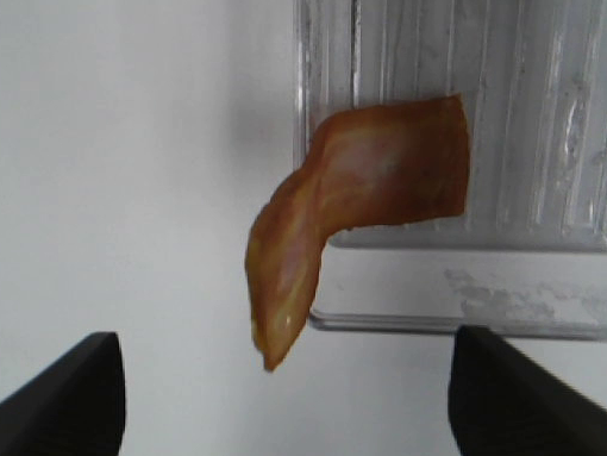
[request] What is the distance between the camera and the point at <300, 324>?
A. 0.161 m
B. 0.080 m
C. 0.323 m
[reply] A.
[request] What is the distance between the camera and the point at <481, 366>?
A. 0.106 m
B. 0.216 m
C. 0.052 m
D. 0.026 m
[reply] A.
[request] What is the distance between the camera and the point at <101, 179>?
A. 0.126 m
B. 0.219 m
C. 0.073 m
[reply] B.
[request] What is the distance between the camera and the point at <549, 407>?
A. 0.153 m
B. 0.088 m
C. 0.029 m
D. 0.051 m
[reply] B.
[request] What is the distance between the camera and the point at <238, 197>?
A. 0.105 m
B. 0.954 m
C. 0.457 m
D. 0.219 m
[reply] D.
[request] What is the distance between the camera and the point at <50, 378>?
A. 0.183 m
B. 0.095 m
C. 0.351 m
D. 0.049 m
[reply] B.
